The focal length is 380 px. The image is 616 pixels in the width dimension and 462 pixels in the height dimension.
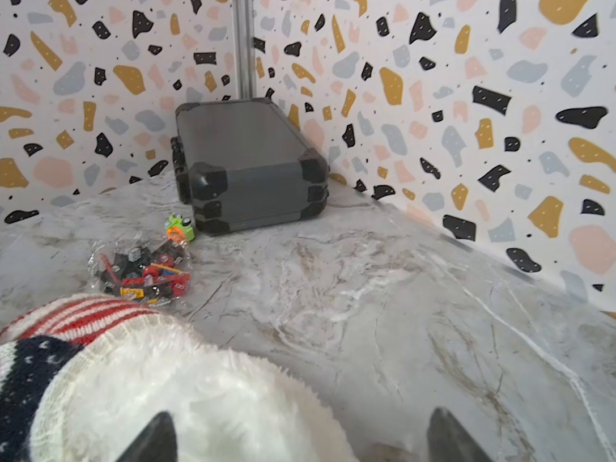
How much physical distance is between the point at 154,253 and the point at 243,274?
11.8 centimetres

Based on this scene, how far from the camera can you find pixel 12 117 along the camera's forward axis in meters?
0.600

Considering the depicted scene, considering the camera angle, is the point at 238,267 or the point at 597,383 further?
the point at 238,267

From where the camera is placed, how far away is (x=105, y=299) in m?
0.235

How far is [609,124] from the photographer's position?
44.9 cm

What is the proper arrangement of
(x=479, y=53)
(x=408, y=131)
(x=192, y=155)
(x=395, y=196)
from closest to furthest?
(x=479, y=53) → (x=192, y=155) → (x=408, y=131) → (x=395, y=196)

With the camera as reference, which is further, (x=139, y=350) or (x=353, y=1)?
(x=353, y=1)

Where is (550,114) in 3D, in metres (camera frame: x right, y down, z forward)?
(0.310, -0.141, 0.487)

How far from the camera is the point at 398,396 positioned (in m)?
0.389

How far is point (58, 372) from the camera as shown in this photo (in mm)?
177

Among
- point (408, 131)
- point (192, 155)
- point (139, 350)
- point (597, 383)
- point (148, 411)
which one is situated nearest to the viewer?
point (148, 411)

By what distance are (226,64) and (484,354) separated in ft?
2.356

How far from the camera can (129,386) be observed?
0.573ft

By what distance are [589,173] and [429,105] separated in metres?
0.230

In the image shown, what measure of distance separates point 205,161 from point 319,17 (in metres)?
0.337

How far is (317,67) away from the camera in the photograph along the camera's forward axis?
2.370 feet

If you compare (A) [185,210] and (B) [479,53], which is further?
(A) [185,210]

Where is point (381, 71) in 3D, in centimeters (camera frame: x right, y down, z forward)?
(12.3, -25.3, 63.3)

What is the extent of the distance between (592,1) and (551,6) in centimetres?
4.0

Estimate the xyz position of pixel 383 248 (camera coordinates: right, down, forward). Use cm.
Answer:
(11.2, 2.3, 57.9)

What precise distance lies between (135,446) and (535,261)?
60.5 centimetres

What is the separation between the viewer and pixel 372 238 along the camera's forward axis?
1.965 feet

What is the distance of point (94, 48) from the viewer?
0.643 metres
